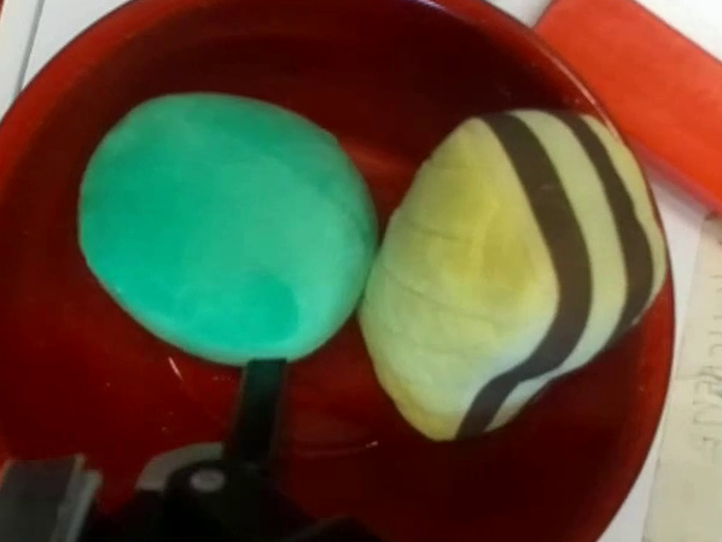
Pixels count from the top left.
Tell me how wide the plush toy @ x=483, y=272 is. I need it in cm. Around 5.1 cm across.
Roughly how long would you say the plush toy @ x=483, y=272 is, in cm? Roughly 7.1 cm at its longest.
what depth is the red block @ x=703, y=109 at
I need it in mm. 225 mm, roughly.
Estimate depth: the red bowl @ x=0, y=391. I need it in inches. Looks like 7.6 in.
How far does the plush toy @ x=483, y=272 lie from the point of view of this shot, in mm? The plush toy @ x=483, y=272 sits about 164 mm away.
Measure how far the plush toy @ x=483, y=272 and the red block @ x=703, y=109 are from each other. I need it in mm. My estimate is 97 mm.
